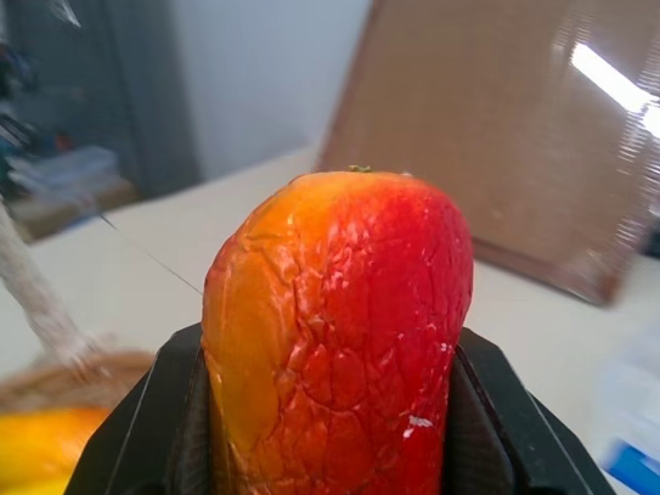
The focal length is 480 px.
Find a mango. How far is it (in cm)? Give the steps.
Position in the image: (337, 294)
Opposite edges: (210, 378), (447, 378)
Apparent size = 447 - 210 = 237 px
Actual size ≈ 3.4 cm
Distance = focal length × actual size / apparent size = 480 × 3.4 / 237 = 6.9 cm
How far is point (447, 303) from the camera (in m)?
0.070
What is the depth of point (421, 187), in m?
0.073
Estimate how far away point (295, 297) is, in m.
0.064
